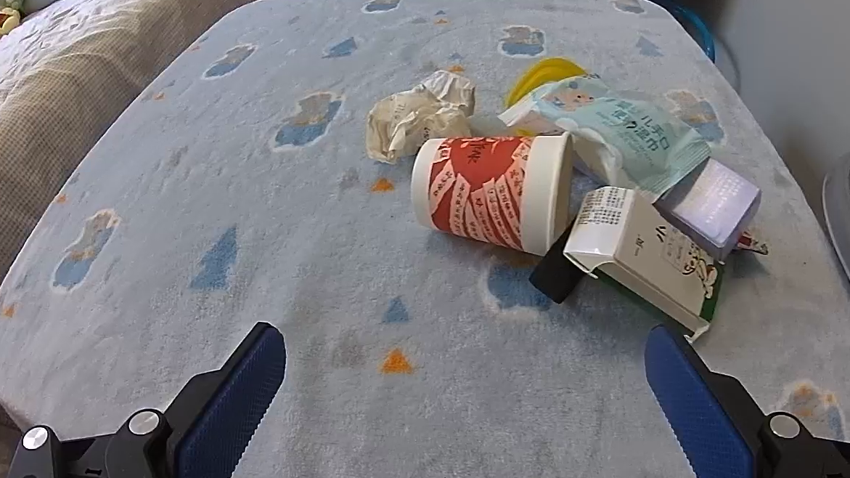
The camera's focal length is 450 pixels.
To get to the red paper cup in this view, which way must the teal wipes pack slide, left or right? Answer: Left.
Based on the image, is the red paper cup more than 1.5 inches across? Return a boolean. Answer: True
